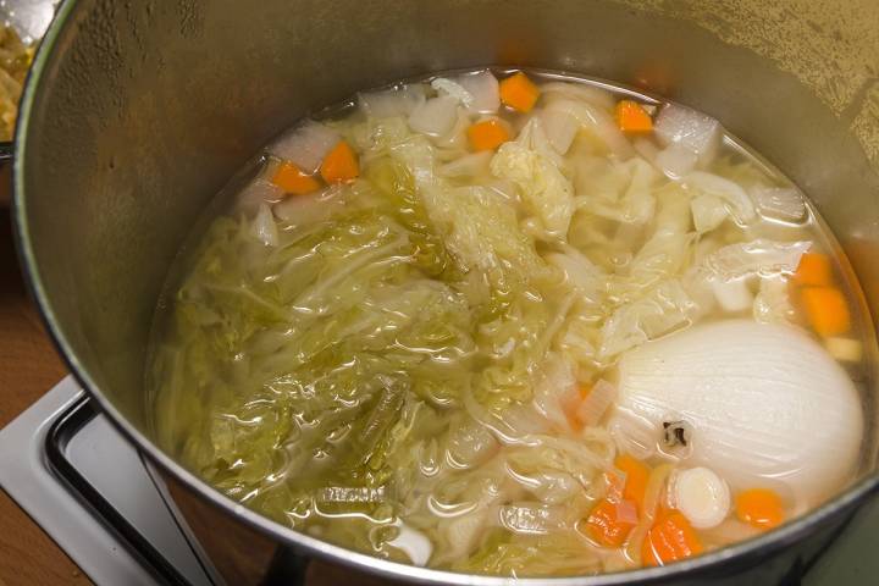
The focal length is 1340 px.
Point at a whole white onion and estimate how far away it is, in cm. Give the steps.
Location: (752, 405)
Edge pixels: (625, 354), (857, 449)
Span in the image = √((857 − 625)² + (449 − 354)²) = 251 px
Real span ≈ 8.0 cm
Distance = focal length × real span / span in the image = 1340 × 8.0 / 251 = 42.7 cm
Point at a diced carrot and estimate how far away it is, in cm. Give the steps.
Location: (670, 540)
Edge pixels: (641, 554), (694, 529)
Span in the image = √((694 − 641)² + (554 − 529)²) = 59 px
Real span ≈ 1.8 cm
Distance = focal length × real span / span in the image = 1340 × 1.8 / 59 = 40.9 cm
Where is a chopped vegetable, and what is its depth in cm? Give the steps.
Location: (700, 497)
Edge pixels: (675, 473), (723, 519)
Span in the image = √((723 − 675)² + (519 − 473)²) = 66 px
Real span ≈ 2.1 cm
Distance = focal length × real span / span in the image = 1340 × 2.1 / 66 = 42.6 cm
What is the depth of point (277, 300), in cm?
45.2
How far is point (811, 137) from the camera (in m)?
0.495
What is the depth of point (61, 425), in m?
0.423
